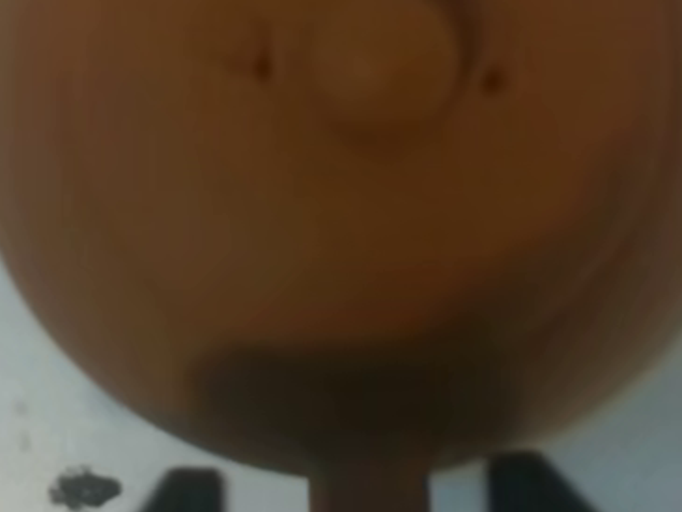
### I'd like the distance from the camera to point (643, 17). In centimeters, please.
16.4

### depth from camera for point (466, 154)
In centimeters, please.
16.2

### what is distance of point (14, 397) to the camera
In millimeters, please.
175

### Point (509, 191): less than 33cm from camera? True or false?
true

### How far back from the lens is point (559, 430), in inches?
6.9

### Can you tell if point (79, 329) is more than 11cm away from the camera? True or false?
true

